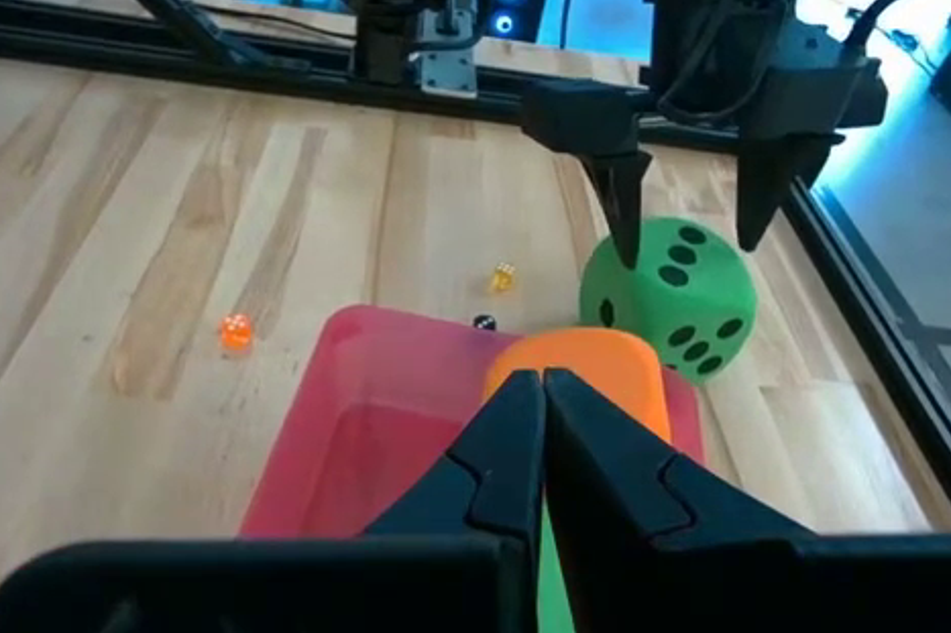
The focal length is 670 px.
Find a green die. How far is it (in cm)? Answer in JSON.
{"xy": [683, 300], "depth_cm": 36.1}
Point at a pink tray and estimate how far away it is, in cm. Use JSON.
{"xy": [387, 395], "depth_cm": 37.1}
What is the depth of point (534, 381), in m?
0.101
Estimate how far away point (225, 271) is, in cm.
42.1
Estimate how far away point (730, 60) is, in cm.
30.7
